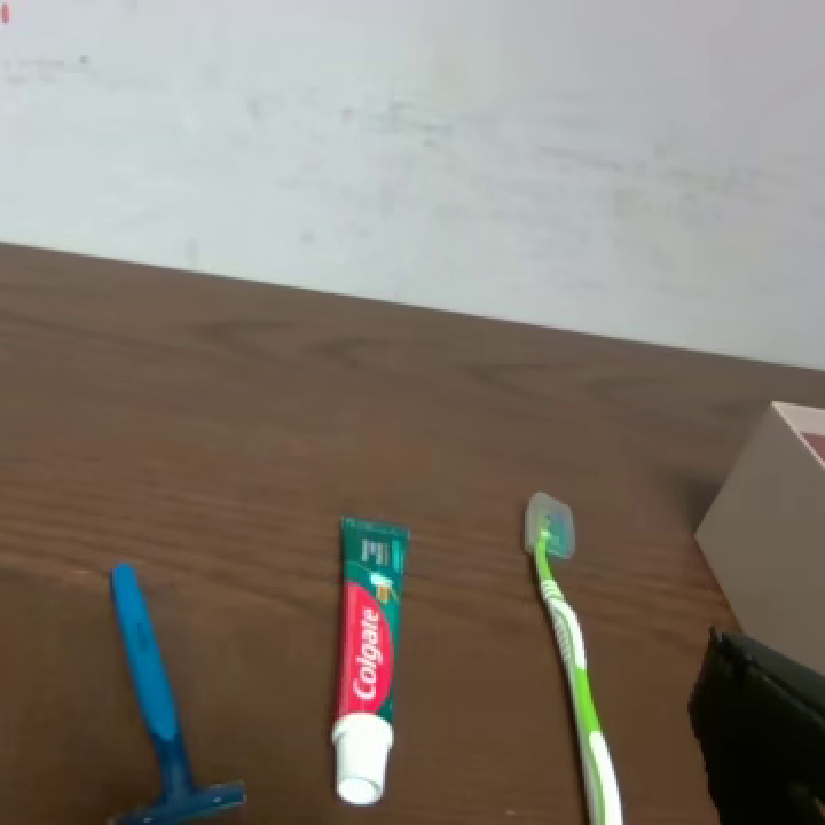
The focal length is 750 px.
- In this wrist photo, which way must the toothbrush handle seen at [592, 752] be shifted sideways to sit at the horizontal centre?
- Left
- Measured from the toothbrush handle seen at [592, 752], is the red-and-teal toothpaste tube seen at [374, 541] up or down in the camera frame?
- Up
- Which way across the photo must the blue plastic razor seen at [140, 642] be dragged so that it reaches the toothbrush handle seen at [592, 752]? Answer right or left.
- Right
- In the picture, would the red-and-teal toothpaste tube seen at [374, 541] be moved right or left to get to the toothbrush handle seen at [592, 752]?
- Right
